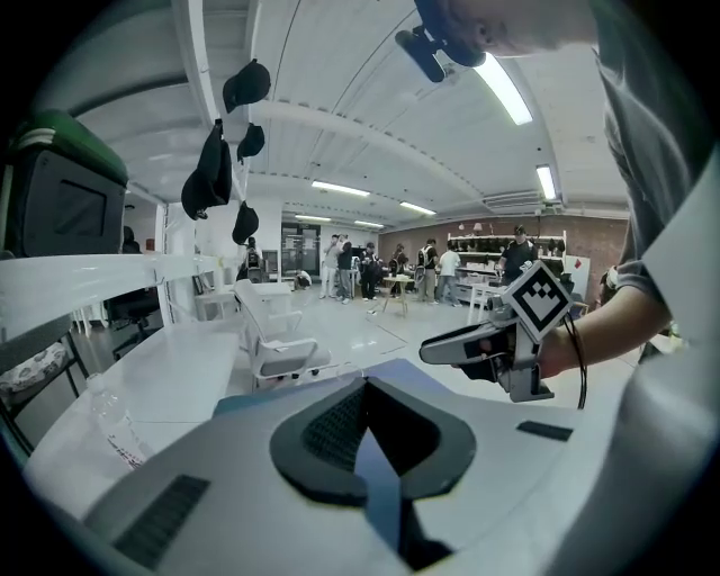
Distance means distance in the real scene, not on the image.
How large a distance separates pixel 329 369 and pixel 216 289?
126.5 centimetres

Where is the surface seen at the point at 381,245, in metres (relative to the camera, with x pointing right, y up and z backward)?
(0.666, 1.649, -5.568)

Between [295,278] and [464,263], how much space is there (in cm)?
501.7

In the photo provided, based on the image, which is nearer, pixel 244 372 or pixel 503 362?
pixel 503 362

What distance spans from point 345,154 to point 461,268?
3.861 meters

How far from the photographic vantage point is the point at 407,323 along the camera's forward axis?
2933 millimetres

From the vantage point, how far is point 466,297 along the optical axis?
4132mm

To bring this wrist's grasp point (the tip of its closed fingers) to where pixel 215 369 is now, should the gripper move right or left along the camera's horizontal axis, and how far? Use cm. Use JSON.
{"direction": "left", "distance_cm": 56.4}

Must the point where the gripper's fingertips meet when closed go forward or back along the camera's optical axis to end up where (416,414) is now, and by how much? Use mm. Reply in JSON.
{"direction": "back", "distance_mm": 48}

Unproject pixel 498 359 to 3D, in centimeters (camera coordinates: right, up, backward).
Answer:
(16.7, -7.9, -16.9)

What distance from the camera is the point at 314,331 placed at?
2.482 m

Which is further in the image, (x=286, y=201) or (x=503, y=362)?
(x=286, y=201)

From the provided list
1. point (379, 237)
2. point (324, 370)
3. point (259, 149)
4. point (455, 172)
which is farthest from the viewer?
point (379, 237)

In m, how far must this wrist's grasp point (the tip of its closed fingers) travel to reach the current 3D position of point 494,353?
0.160

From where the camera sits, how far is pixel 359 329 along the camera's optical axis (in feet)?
8.668

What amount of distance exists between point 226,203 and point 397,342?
7.314 ft

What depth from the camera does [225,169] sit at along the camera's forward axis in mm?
324

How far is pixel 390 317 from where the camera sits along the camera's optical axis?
10.472 ft

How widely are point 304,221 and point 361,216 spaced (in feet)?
6.114

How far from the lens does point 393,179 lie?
330.3 centimetres

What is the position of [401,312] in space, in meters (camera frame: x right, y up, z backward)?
(0.831, -0.371, -3.573)

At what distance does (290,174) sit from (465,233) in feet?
15.346

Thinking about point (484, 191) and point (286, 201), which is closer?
point (484, 191)

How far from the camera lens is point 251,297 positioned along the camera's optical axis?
943mm

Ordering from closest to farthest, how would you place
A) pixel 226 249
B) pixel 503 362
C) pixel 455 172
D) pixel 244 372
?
pixel 503 362
pixel 244 372
pixel 455 172
pixel 226 249

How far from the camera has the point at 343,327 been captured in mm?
2648

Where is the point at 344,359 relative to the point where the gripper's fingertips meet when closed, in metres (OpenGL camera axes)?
(-0.196, -0.652, -1.679)
